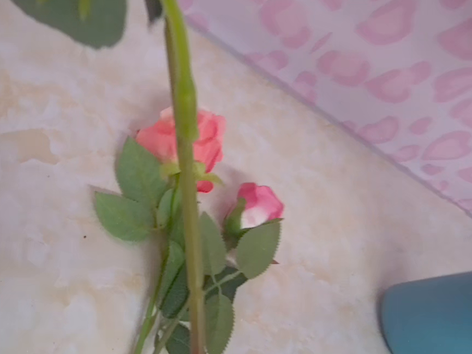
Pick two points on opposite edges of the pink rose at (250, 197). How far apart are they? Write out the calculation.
Actual size ≈ 3.9 cm
Edge pixels: (246, 183), (260, 224)
Apparent size = √((260 − 246)² + (224 − 183)²) = 43 px
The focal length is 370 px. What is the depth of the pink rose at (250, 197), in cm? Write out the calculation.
Distance from the camera = focal length × actual size / apparent size = 370 × 3.9 / 43 = 33.6 cm
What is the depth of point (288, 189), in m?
0.437
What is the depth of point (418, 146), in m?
0.610
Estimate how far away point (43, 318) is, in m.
0.251
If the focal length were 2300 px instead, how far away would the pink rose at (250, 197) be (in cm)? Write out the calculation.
Distance from the camera = focal length × actual size / apparent size = 2300 × 3.9 / 43 = 208.6 cm
